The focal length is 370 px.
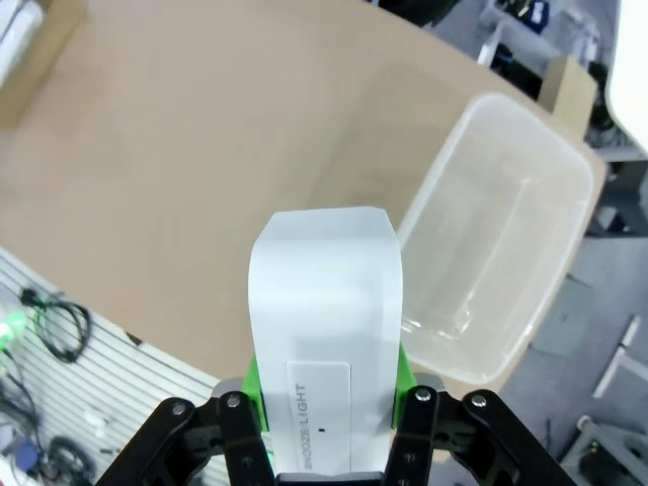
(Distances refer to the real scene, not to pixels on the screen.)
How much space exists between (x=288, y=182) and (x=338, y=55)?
19.0cm

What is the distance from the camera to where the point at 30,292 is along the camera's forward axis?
0.607 metres

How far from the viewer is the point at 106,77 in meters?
0.440

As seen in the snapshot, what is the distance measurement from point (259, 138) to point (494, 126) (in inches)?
12.32

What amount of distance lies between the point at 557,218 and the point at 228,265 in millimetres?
457

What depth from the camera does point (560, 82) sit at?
1103 mm

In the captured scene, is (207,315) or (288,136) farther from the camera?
(207,315)

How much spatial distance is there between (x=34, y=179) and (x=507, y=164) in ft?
2.407

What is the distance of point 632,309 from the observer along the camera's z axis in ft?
5.039

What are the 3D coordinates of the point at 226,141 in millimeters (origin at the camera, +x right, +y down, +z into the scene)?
(-131, -146, 466)

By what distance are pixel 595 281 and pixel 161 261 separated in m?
1.886

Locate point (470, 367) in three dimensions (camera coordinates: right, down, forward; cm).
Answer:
(19.2, 15.4, 44.7)

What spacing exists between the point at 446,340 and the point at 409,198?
0.209 m

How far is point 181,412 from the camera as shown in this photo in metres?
0.099

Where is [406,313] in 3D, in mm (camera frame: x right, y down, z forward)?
(115, 88, 509)

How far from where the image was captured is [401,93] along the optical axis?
463 mm

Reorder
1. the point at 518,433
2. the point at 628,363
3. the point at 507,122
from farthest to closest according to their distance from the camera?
the point at 628,363 > the point at 507,122 > the point at 518,433

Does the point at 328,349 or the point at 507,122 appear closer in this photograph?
the point at 328,349

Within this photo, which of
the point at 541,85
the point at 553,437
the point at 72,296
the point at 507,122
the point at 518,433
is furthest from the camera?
the point at 553,437

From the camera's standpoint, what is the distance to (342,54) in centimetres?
45.3

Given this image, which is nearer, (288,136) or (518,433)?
(518,433)

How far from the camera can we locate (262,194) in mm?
479

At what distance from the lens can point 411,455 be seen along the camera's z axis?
8.2 centimetres
